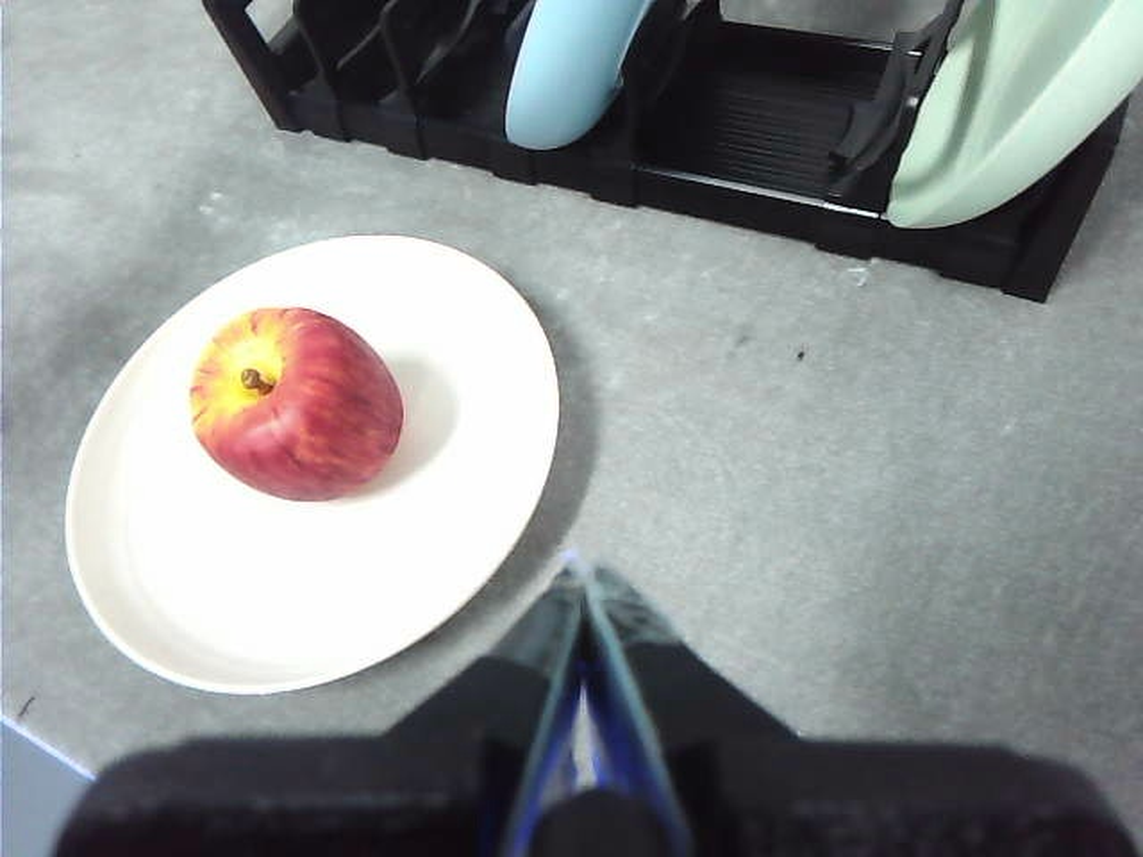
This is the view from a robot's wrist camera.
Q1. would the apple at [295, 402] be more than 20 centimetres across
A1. No

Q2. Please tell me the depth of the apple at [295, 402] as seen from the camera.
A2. 27.8 centimetres

